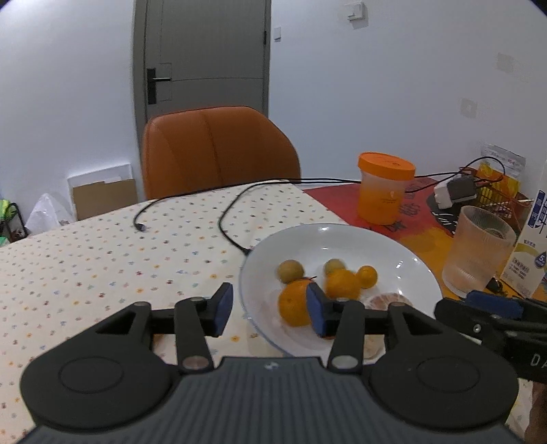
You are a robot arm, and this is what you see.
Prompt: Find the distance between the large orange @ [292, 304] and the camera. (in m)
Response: 0.216 m

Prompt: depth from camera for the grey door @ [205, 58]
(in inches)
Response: 50.9 in

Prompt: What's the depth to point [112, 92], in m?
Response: 1.146 m

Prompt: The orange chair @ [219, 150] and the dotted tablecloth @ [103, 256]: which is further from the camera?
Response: The orange chair

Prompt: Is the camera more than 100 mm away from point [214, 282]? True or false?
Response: True

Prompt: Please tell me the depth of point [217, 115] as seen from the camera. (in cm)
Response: 65.6 cm

